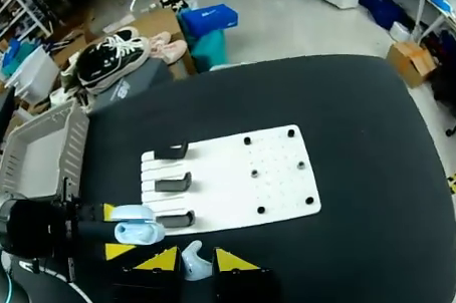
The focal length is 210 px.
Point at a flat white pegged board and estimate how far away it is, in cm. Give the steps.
Position in the image: (253, 180)
Edge pixels: (218, 138), (236, 228)
Apparent size = √((236 − 218)² + (228 − 138)²) = 92 px
True size ≈ 15.7 cm
Depth = focal length × true size ÷ apparent size = 210 × 15.7 ÷ 92 = 35.8 cm
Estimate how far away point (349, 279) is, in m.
0.245
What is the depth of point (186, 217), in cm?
30.9
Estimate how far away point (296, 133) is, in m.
0.341
